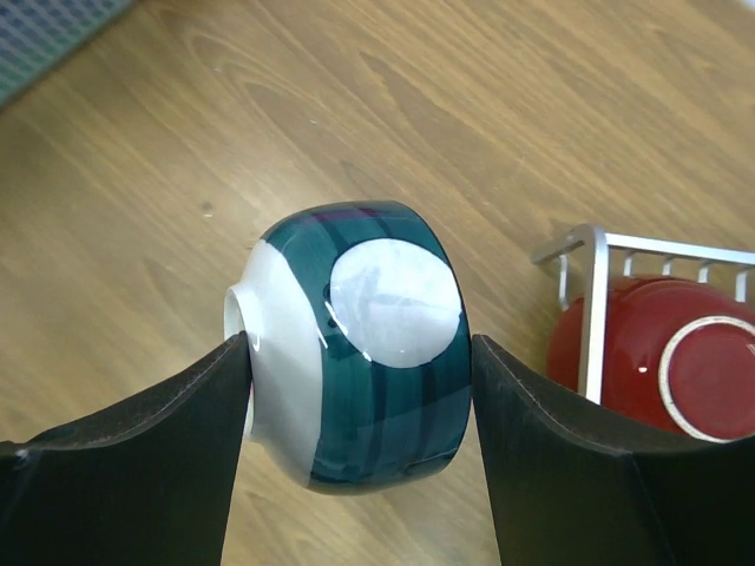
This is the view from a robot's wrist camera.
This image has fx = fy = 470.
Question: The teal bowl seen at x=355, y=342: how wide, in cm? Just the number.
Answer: 7

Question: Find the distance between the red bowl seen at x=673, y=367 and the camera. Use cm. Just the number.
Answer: 21

